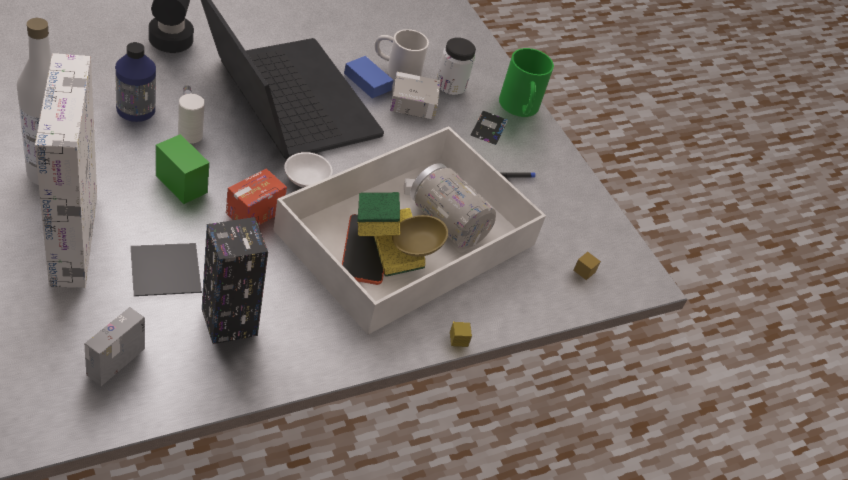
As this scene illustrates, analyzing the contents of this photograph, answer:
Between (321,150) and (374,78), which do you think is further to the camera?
(374,78)

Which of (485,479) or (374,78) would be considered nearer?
(374,78)

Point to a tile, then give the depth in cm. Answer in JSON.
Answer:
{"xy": [165, 269], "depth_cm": 167.7}

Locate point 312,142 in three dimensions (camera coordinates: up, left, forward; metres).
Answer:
(0.178, 0.203, 1.931)

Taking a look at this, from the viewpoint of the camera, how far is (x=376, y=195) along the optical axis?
1.781 meters

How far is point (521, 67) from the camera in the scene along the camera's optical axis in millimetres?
2129

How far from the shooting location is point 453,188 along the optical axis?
180.2 centimetres

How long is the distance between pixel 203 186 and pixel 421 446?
3.348ft

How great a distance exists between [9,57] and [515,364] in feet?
4.766

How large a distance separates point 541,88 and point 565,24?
1912 mm

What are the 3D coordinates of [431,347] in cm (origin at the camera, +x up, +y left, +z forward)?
(-17.0, -1.2, 167.5)

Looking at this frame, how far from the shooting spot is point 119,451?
145.9 cm

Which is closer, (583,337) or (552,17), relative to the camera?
(583,337)

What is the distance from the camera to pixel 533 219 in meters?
1.811

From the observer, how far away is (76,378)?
4.969 ft

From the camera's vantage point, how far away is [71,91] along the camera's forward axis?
148.9 cm

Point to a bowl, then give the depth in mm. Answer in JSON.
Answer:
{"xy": [307, 168], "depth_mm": 1893}

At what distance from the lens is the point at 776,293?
3.137 metres

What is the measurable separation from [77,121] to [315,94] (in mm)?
644
